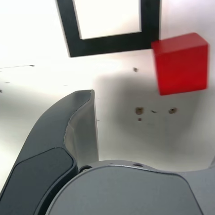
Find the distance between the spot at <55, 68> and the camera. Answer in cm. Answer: Roughly 21.0 cm from the viewpoint.
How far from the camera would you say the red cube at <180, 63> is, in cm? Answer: Its depth is about 15.1 cm.
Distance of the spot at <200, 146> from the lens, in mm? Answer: 249 mm, roughly.
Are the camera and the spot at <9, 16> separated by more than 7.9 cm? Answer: yes
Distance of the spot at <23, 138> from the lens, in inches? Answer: That's 11.7 in.
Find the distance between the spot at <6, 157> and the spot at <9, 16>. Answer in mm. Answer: Close to 275 mm.
